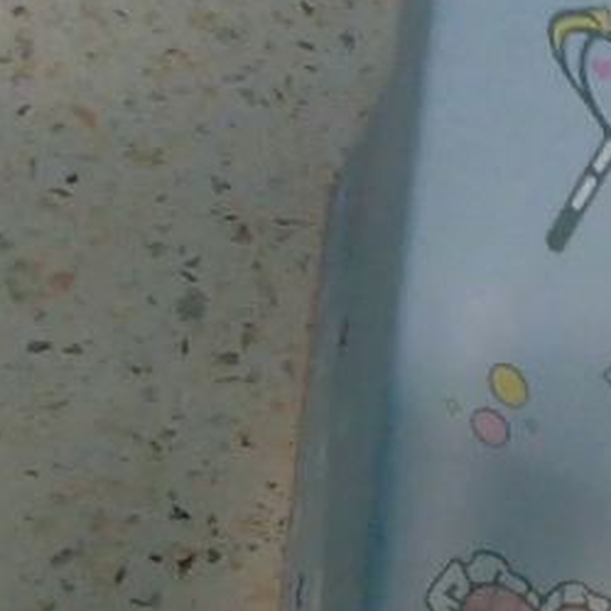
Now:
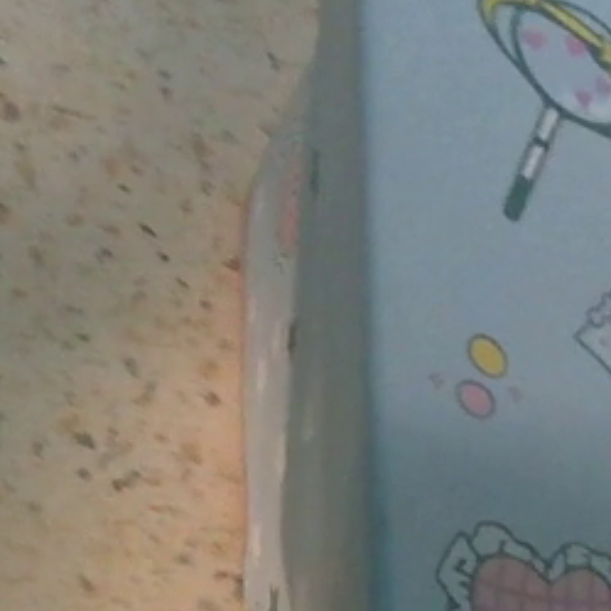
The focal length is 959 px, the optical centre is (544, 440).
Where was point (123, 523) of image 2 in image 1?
hidden
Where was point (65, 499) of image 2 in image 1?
hidden
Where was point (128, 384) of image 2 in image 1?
hidden
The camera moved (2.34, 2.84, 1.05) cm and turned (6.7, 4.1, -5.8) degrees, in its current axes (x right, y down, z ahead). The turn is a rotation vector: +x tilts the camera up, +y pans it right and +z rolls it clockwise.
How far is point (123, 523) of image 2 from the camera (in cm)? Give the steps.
Match in image 1: hidden, so can't triangulate
Depth ≈ 13.8 cm
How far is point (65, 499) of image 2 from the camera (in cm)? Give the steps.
Match in image 1: hidden, so can't triangulate
Depth ≈ 13.5 cm
